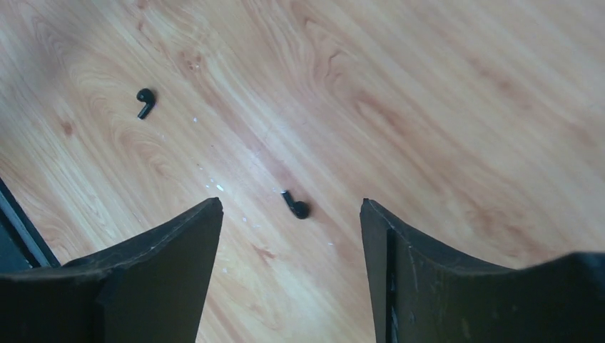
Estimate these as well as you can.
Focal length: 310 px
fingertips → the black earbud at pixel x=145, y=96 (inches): 9.0
